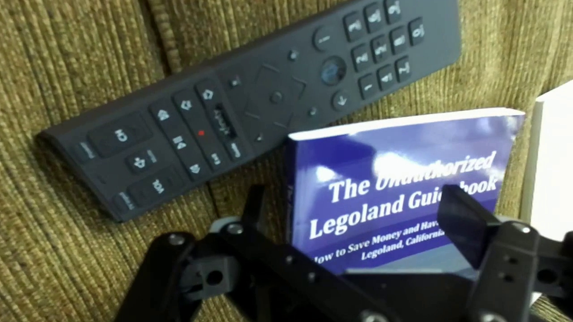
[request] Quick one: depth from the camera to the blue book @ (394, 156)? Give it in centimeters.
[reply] Approximately 16.8 cm.
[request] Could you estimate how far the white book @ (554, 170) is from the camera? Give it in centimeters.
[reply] Looks like 24.0 cm.
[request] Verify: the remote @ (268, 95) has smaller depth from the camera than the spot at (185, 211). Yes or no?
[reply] Yes.
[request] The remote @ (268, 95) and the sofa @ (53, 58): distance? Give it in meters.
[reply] About 0.079 m apart.
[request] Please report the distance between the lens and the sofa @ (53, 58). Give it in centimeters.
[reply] I'd say 12.1 cm.
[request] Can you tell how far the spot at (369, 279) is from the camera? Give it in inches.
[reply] Roughly 3.7 in from the viewpoint.
